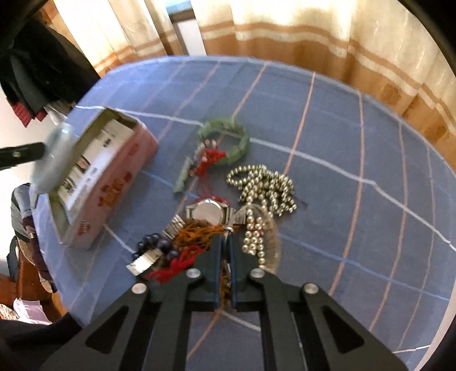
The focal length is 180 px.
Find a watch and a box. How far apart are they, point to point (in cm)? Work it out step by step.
Watch: at (217, 213), depth ≈ 17.1 cm
Box: at (97, 193), depth ≈ 17.5 cm
Gap in the image plane ≈ 15.1 cm
Depth gap = 17.5 - 17.1 = 0.4 cm
Straight-line distance = √(gap in the image plane² + depth gap²) = √(15.1² + 0.4²) = 15.1 cm
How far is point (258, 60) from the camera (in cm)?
26.0
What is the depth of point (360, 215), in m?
0.143
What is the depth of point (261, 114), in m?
0.214
